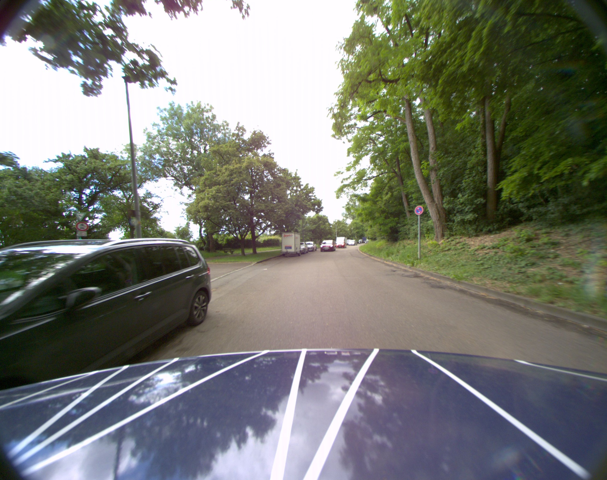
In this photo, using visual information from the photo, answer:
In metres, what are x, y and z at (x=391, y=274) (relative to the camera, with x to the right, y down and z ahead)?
(3.90, 1.42, 9.59)

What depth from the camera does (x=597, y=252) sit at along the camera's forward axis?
5235mm

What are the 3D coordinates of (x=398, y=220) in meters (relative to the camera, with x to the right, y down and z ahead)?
(8.56, -1.97, 19.53)

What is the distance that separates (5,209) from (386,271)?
25.1 meters

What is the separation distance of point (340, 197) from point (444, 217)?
9987 mm

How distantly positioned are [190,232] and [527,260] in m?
41.4

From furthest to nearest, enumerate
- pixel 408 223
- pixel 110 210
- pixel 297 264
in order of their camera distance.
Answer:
pixel 110 210
pixel 408 223
pixel 297 264

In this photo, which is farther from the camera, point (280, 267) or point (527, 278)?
point (280, 267)

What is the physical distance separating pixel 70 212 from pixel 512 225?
1195 inches

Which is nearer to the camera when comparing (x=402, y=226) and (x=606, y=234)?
(x=606, y=234)

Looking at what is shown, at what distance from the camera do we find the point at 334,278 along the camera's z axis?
340 inches

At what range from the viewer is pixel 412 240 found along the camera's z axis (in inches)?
645

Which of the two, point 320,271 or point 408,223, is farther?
point 408,223

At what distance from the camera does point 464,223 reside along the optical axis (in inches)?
421

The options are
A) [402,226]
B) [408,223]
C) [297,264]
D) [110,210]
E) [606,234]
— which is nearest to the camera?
[606,234]

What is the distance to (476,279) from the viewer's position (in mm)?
6528

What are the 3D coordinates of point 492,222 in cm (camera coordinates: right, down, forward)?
(858, -91, 972)

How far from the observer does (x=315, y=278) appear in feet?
29.0

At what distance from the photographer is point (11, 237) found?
18.3 meters

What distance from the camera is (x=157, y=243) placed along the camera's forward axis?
30837 mm

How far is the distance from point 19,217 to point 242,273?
67.4ft

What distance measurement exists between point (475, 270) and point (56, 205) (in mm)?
30952

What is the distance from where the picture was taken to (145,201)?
2779cm
